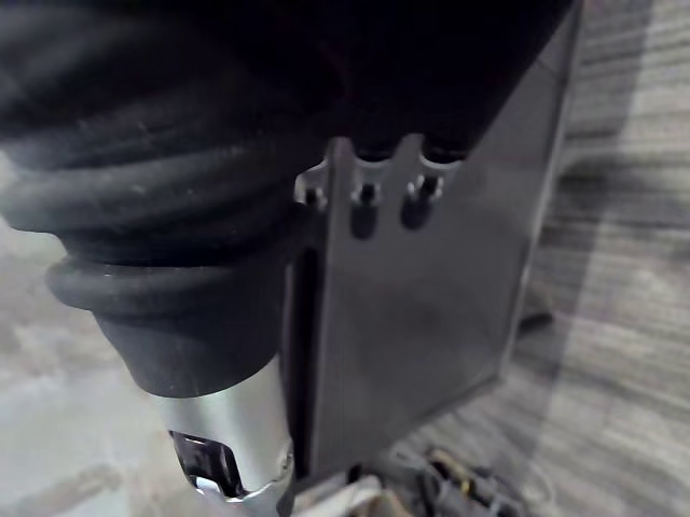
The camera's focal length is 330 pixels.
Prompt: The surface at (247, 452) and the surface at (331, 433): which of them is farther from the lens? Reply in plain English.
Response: The surface at (331, 433) is the more distant one.

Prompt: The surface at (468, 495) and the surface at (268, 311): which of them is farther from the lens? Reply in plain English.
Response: The surface at (468, 495) is the more distant one.

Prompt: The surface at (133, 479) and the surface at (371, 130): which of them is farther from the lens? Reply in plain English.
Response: The surface at (133, 479) is the more distant one.

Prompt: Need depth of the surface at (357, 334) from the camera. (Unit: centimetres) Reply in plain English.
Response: Roughly 28.1 centimeters from the viewpoint.

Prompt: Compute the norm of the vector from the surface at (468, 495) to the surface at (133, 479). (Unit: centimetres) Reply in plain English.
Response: Approximately 67.4 centimeters.

